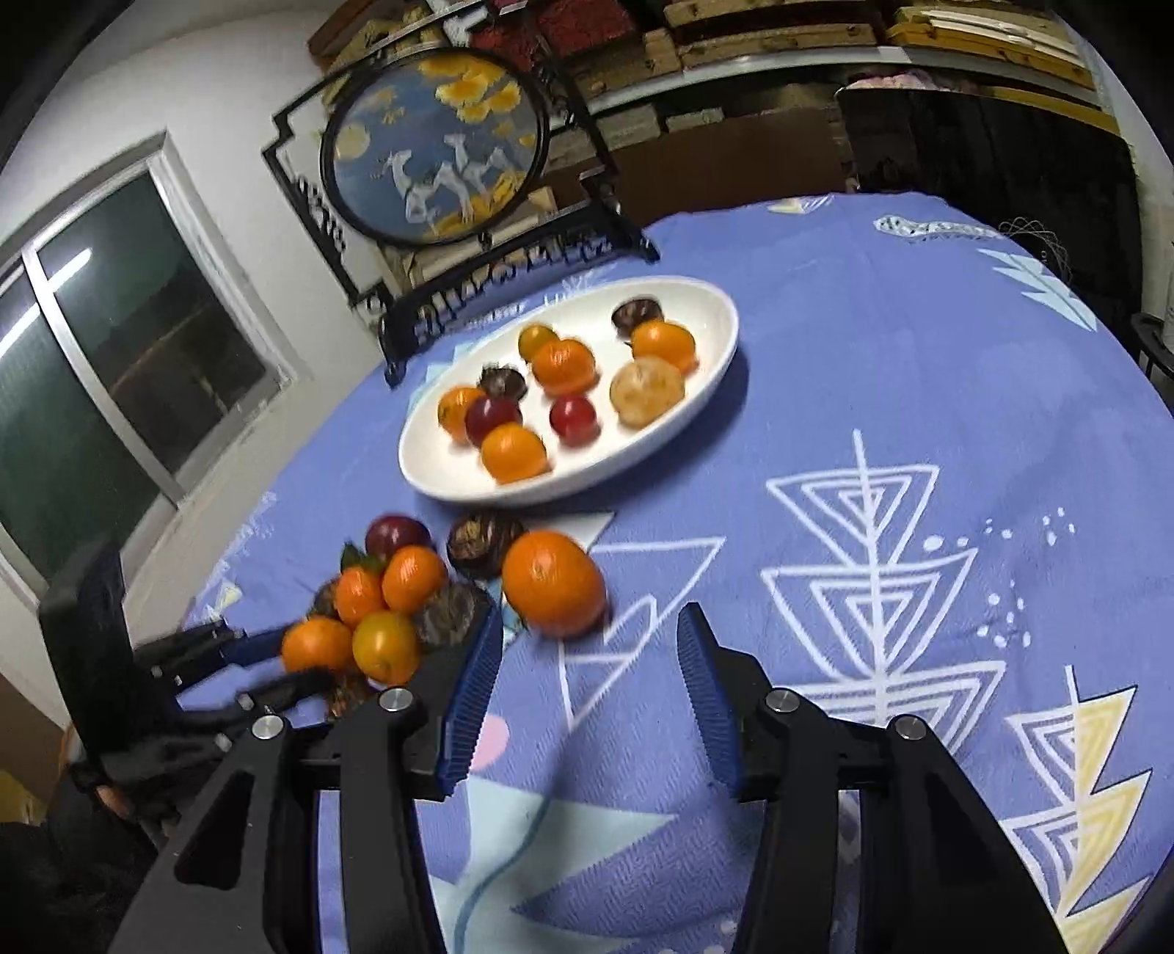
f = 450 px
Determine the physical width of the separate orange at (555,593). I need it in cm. 4.7 cm.
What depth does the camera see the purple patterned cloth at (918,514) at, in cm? 15.6 cm.
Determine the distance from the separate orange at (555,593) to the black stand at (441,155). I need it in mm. 580 mm.
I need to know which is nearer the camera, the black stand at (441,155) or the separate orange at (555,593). The separate orange.
